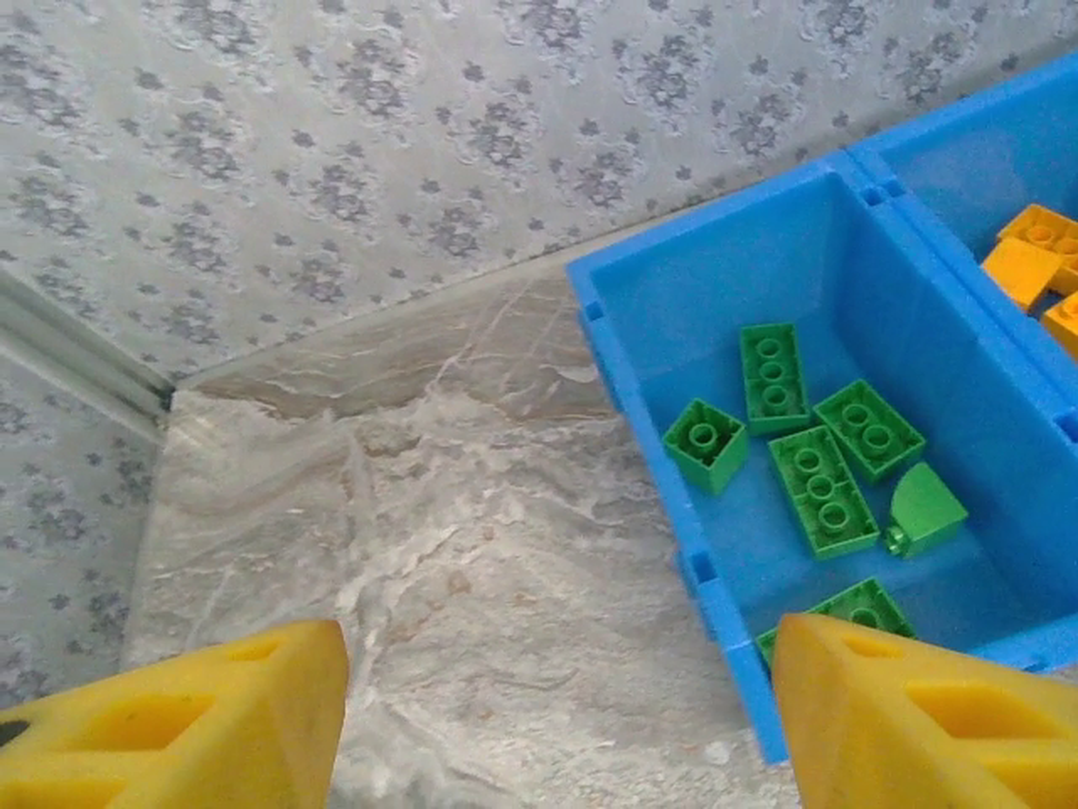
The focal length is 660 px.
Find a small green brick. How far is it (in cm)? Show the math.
Location: (704, 442)
Edges: (677, 421), (737, 470)
Size in the image = sqrt((737 - 677)**2 + (470 - 421)**2) = 77 px
Actual size ~ 4.3 cm
Distance = focal length * actual size / size in the image = 660 * 4.3 / 77 = 36.9 cm
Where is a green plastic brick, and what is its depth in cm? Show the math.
Location: (839, 526)
Edges: (800, 433), (850, 552)
Size in the image = sqrt((850 - 800)**2 + (552 - 433)**2) = 129 px
Actual size ~ 6.7 cm
Distance = focal length * actual size / size in the image = 660 * 6.7 / 129 = 34.3 cm
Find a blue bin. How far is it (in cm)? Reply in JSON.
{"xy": [814, 248], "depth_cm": 36.4}
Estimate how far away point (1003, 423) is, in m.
0.272
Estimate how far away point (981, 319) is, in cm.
26.8
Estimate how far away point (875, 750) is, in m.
0.065
